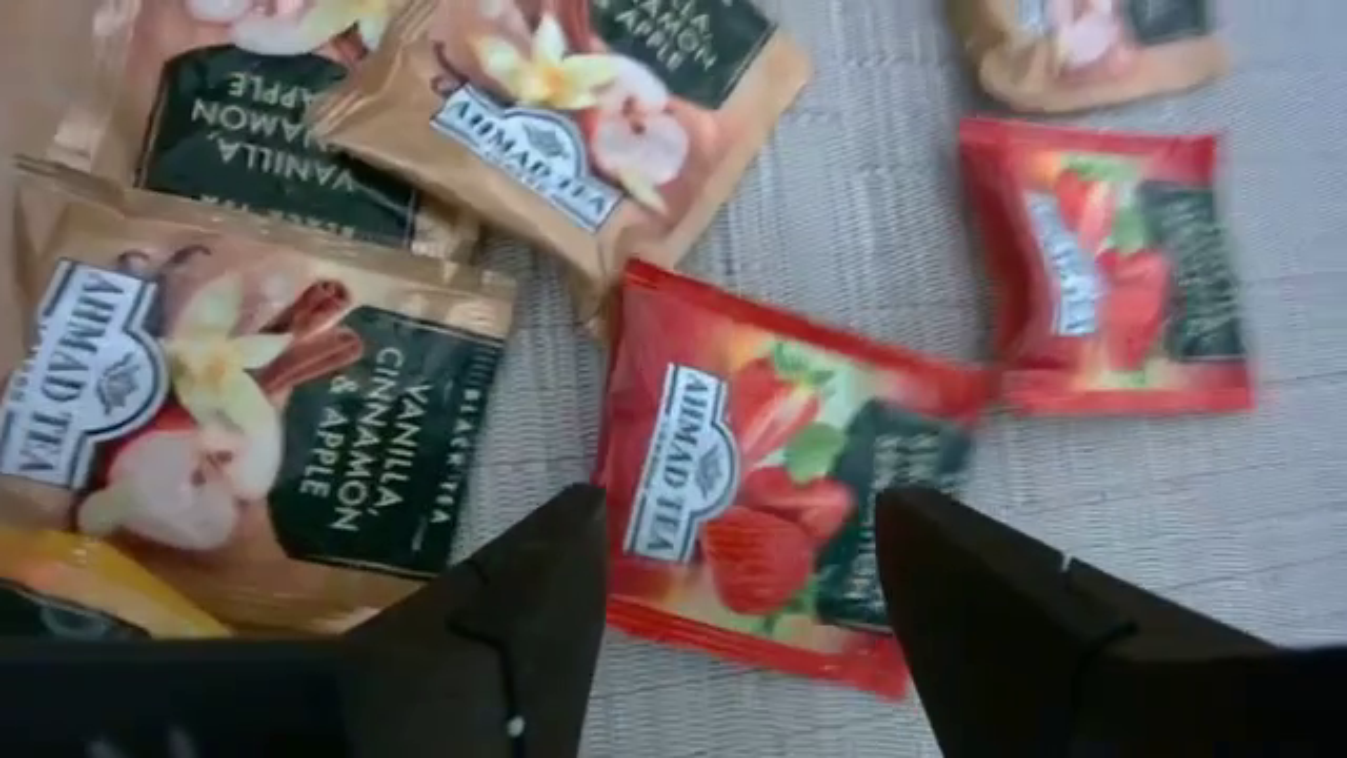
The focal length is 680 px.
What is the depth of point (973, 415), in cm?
14.0
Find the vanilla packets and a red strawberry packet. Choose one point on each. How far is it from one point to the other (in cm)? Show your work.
Vanilla packets: pixel (274, 422), depth ~ 11.2 cm
Red strawberry packet: pixel (783, 516), depth ~ 12.5 cm
Gap in the image plane ~ 8.8 cm
Depth gap = 12.5 - 11.2 = 1.3 cm
Distance = sqrt(gap in the image plane**2 + depth gap**2) = sqrt(8.8**2 + 1.3**2) = 8.9 cm
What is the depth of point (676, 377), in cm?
12.4
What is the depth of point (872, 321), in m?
0.142
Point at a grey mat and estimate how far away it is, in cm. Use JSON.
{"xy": [1305, 506], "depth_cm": 15.9}
